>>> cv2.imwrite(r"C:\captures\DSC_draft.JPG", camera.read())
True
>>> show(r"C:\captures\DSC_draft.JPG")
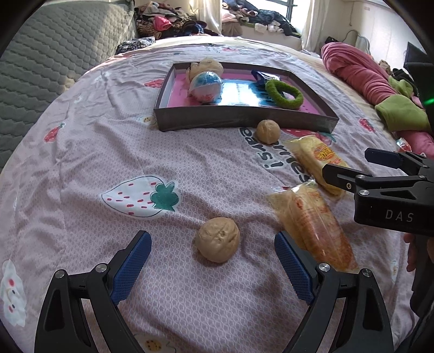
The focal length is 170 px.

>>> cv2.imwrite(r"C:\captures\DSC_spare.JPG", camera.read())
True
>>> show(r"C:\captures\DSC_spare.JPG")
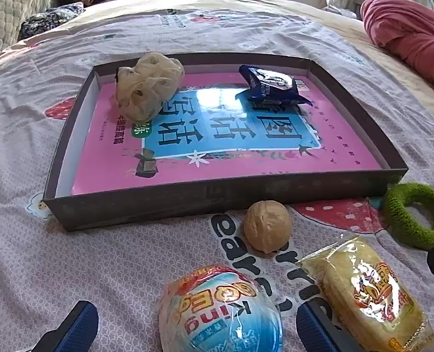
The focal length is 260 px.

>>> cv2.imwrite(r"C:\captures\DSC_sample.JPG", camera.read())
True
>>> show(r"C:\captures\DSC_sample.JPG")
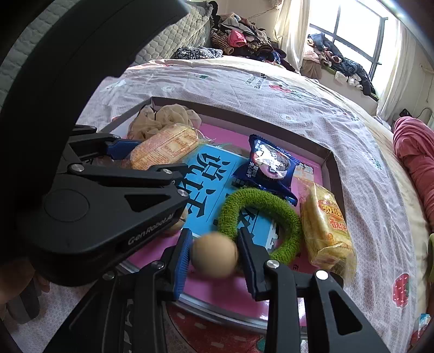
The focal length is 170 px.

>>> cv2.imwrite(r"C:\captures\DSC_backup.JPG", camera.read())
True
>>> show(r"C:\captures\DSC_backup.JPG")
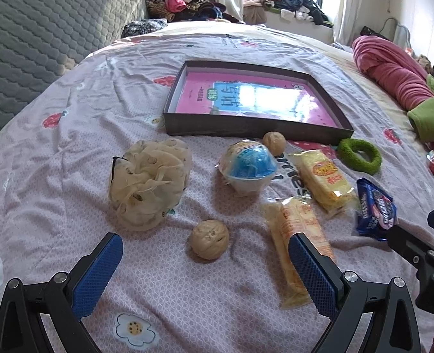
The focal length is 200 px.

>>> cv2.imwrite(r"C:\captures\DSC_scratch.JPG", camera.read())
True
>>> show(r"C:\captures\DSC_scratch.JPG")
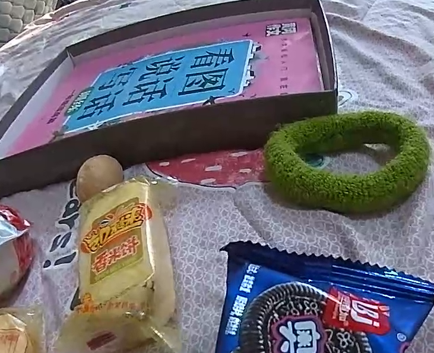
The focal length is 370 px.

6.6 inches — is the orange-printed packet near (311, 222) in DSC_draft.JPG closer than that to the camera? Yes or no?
yes

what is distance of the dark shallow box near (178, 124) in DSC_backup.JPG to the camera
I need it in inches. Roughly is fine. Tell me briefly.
About 10 inches.

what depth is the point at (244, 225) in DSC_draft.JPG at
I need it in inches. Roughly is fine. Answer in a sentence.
It's roughly 5 inches from the lens.

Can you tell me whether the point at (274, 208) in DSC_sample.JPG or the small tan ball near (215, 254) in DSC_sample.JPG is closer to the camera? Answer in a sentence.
The small tan ball near (215, 254) in DSC_sample.JPG is closer.

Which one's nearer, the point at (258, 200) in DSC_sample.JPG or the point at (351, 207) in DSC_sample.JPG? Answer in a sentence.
The point at (258, 200) in DSC_sample.JPG is closest.

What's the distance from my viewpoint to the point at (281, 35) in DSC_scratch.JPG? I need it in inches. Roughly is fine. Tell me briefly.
Roughly 14 inches from the viewpoint.

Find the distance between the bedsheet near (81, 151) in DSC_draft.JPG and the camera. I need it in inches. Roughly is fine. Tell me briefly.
Roughly 7 inches from the viewpoint.

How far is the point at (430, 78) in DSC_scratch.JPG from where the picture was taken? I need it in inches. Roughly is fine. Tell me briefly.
Estimated at 9 inches.

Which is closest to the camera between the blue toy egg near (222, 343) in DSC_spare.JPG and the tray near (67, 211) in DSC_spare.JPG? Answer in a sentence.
The blue toy egg is nearer.

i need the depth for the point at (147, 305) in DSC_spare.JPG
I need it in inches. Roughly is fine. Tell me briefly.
Estimated at 5 inches.

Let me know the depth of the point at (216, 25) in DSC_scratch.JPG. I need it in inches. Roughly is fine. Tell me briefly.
Maybe 16 inches.

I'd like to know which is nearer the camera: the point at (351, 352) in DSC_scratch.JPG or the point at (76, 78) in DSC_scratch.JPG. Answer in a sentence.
The point at (351, 352) in DSC_scratch.JPG is in front.

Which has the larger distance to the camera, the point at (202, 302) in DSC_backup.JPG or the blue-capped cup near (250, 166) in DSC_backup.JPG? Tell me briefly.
Looks like the blue-capped cup near (250, 166) in DSC_backup.JPG.

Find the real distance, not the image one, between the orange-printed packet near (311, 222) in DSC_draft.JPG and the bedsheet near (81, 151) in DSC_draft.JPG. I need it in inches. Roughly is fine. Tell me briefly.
Best guess: 11 inches.

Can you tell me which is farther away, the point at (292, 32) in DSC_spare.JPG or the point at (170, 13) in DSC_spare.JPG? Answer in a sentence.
The more distant is the point at (170, 13) in DSC_spare.JPG.

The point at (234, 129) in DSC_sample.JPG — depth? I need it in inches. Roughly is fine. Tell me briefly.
9 inches, roughly.

